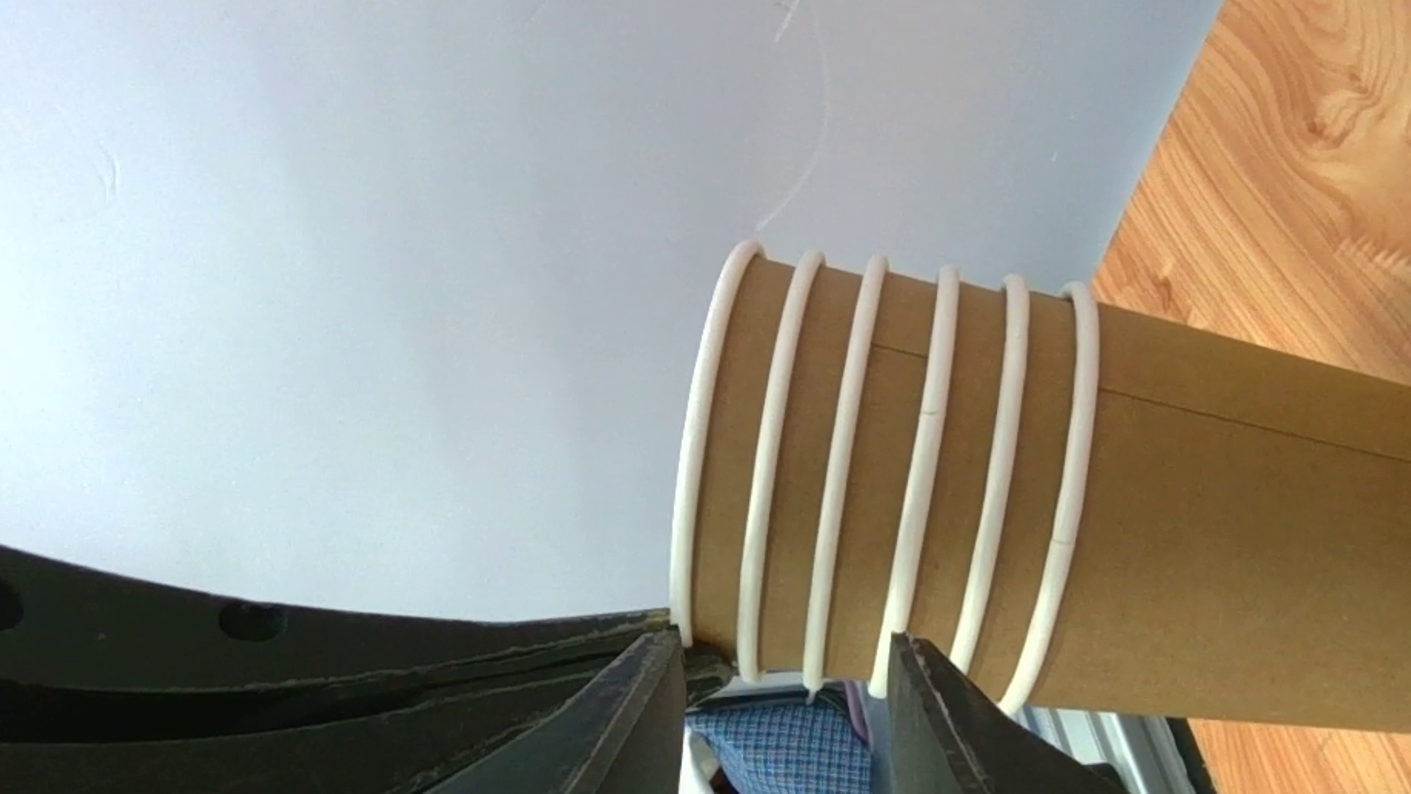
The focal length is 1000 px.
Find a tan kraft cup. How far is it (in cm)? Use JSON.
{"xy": [1334, 548], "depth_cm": 16.3}
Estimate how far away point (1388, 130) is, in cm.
24.2
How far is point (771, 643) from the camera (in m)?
0.180
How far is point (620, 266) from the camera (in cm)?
42.2
